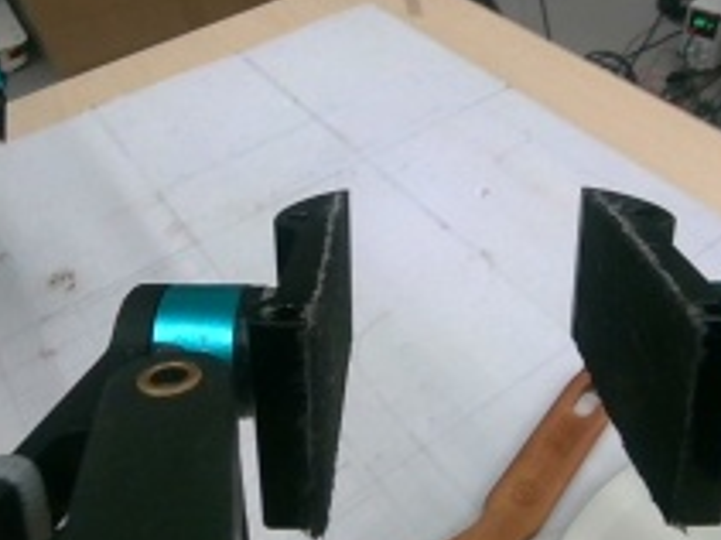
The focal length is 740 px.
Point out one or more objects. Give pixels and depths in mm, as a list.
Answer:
- spatula (500, 534): 304 mm

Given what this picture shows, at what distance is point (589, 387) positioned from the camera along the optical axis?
0.352 meters

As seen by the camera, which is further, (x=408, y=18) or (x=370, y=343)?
(x=408, y=18)

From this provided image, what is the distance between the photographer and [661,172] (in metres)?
0.462

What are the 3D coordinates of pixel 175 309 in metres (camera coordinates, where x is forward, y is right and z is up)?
(0.082, -0.020, -0.004)

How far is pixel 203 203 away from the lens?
0.493 metres

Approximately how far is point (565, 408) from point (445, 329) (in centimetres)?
7.9

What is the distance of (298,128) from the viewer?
1.777ft

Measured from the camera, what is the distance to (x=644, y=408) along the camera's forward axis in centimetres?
8.5

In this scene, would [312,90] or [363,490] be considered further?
[312,90]

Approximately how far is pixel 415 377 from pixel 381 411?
25mm

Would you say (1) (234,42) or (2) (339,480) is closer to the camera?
(2) (339,480)

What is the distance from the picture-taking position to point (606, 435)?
0.336m

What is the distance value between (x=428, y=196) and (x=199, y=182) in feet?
0.520

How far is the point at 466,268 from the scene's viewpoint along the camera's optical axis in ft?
1.382

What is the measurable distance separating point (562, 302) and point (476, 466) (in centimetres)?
10.7

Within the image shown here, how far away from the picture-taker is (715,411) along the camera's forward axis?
7.4cm

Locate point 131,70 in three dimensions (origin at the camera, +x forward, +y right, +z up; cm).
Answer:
(65.7, -20.3, 17.8)
